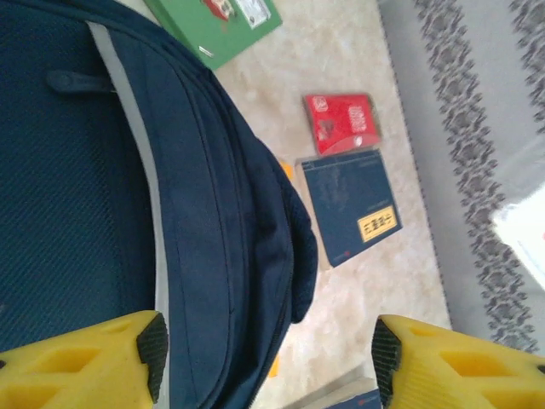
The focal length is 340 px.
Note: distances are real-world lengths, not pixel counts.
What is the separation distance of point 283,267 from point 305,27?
1.145 feet

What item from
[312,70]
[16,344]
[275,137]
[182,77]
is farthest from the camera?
[312,70]

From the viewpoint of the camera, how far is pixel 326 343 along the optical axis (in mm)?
380

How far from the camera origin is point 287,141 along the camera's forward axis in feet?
1.264

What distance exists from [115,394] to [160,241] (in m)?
0.105

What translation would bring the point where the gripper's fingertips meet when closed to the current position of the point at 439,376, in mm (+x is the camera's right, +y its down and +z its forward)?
(31, -4, -34)

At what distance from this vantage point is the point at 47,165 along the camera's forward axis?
0.159 meters

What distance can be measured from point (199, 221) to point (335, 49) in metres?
0.400

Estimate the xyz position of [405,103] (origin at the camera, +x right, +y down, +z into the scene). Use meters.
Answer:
(0.279, -0.208, 0.669)

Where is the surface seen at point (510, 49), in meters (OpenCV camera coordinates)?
(0.396, -0.256, 0.538)

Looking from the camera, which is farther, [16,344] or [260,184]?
[260,184]

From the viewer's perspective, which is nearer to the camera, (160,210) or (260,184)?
(160,210)

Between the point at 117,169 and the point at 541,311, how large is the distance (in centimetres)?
70.3

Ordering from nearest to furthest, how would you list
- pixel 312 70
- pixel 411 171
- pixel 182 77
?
pixel 182 77
pixel 312 70
pixel 411 171

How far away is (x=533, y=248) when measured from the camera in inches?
6.65

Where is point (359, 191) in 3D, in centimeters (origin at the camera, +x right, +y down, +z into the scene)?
(12.5, -2.2, 45.2)

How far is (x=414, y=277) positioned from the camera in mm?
541

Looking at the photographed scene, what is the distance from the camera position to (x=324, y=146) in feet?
1.385

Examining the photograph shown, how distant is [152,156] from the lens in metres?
0.169

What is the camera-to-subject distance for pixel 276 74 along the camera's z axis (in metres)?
0.389

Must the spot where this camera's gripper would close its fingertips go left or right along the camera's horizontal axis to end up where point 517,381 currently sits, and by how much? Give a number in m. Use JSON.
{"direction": "right", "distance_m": 0.043}

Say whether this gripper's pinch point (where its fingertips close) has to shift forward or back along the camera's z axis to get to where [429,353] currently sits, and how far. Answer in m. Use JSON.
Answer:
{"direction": "back", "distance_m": 0.026}

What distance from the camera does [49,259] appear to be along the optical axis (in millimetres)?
149

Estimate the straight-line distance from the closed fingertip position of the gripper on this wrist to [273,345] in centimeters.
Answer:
14.7

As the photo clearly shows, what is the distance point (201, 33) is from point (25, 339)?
274 millimetres

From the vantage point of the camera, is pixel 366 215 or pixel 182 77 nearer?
pixel 182 77

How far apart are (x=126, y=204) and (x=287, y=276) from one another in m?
0.121
